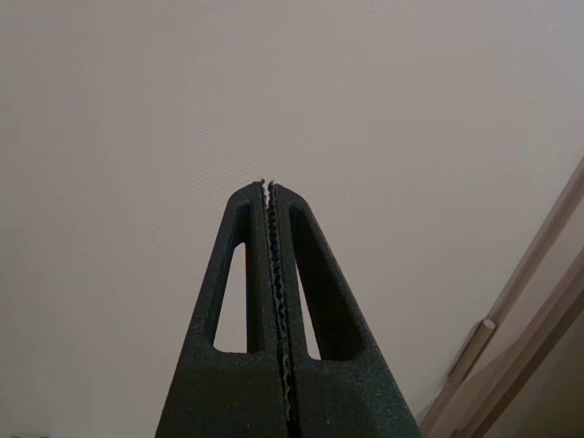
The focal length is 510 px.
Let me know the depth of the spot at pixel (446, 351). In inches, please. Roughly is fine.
~28 inches
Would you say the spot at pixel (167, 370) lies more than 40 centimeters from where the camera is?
Yes
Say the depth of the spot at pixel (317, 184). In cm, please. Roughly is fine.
~51 centimeters
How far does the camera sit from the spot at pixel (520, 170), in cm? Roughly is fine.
~53 centimeters
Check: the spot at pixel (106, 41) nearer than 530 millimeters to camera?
Yes
